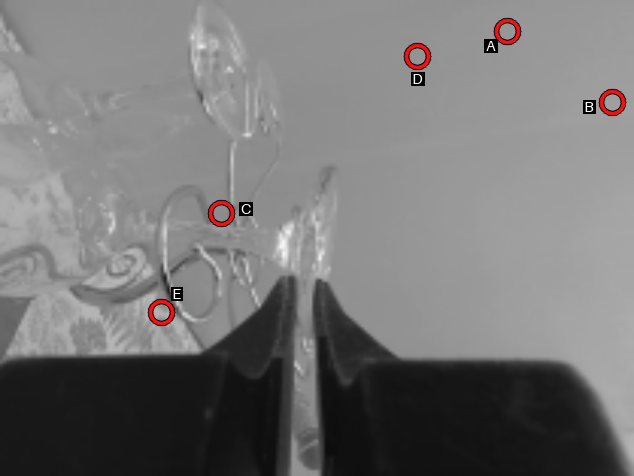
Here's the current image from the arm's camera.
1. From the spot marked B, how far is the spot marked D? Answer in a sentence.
The straight-line distance between the spot marked B and the spot marked D is 26.2 cm.
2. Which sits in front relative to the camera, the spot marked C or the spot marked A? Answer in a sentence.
In this photo, of the spot marked C and the spot marked A, the one closer to the camera is the spot marked A.
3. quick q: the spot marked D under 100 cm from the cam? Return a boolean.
true
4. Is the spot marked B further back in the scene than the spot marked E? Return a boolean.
false
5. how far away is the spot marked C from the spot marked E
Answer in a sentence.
The actual distance between the spot marked E and the spot marked C is close to 23.0 cm.
